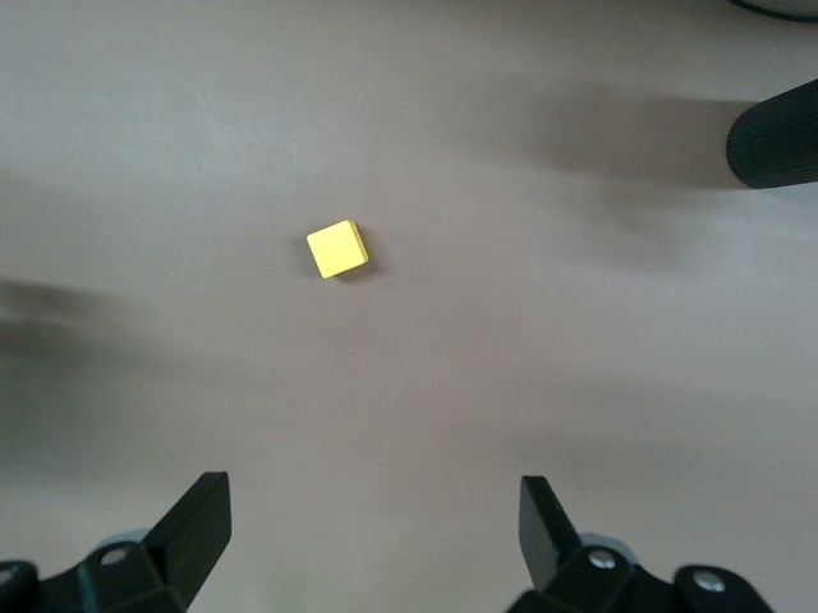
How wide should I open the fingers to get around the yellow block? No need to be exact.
5 centimeters.
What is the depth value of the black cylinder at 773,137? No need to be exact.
46 centimeters.
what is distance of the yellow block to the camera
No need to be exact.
53 centimeters.
